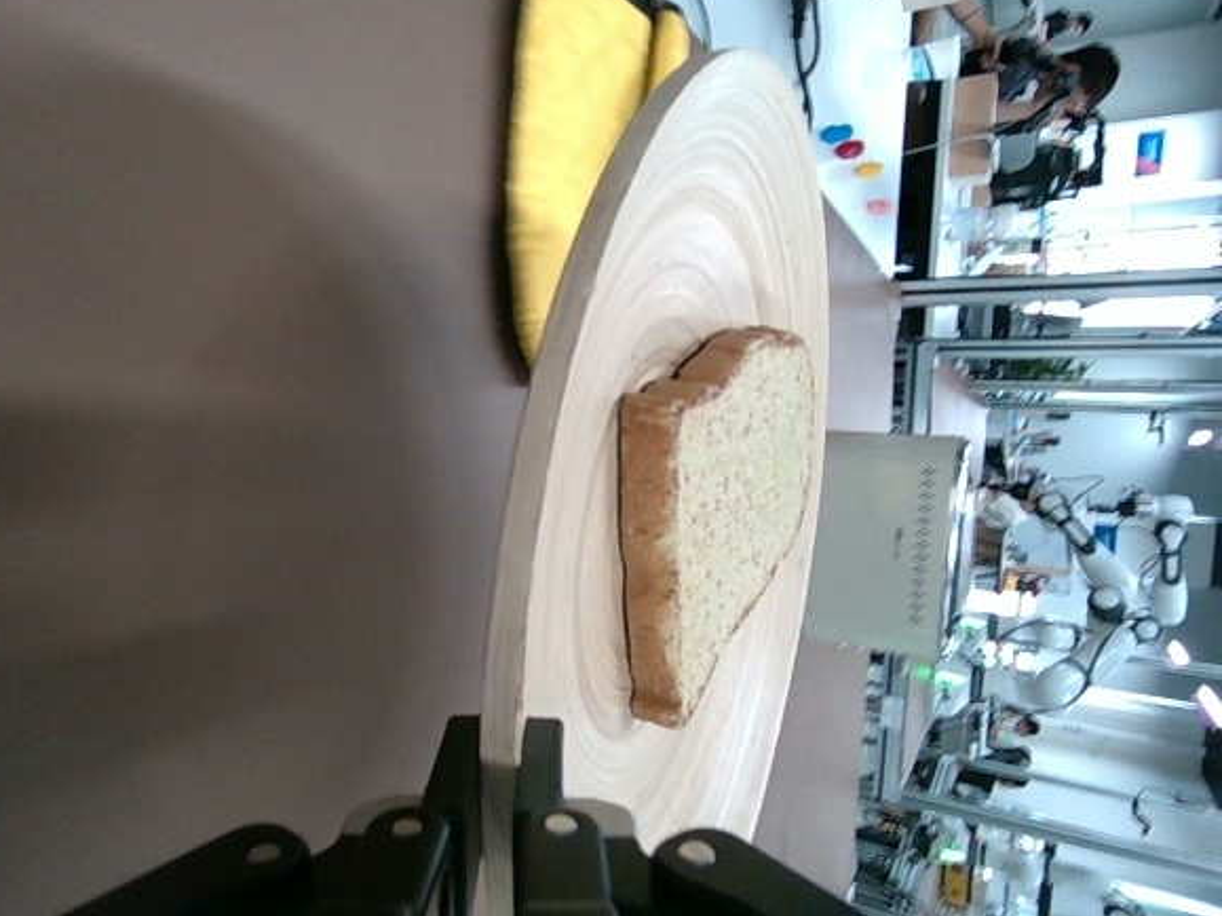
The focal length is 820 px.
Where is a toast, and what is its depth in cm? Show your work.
Location: (716, 520)
Endpoints: (716, 334), (716, 663)
Span in pixels = 663 - 334 = 329 px
Physical span ≈ 10.6 cm
Depth = focal length * physical span / span in pixels = 820 * 10.6 / 329 = 26.4 cm
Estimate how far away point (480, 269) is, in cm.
40.6
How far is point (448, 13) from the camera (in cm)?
37.0
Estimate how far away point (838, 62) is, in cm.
101.8
